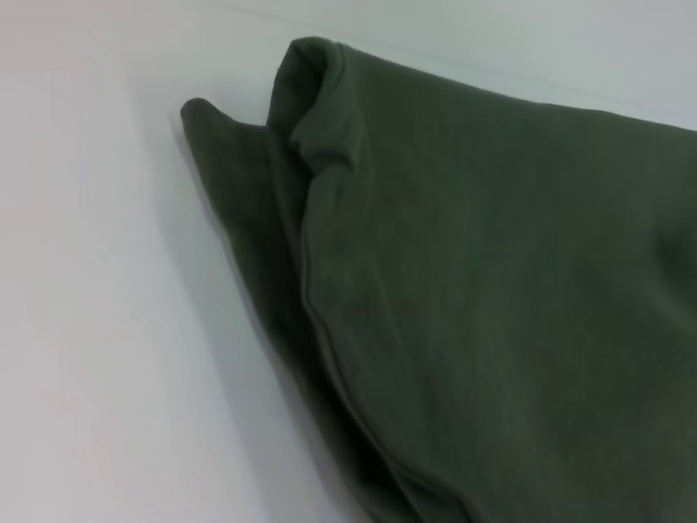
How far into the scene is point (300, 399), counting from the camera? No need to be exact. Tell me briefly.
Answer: Somewhere near 22 cm.
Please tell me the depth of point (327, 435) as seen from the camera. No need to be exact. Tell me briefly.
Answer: Looks like 22 cm.
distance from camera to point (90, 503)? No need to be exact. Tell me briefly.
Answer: Estimated at 17 cm.
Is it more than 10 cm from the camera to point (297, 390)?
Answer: yes
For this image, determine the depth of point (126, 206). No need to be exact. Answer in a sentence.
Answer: It's about 24 cm away.
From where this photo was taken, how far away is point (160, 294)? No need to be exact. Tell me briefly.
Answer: Roughly 22 cm from the viewpoint.
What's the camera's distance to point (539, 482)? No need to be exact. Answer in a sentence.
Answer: It's 25 cm away.
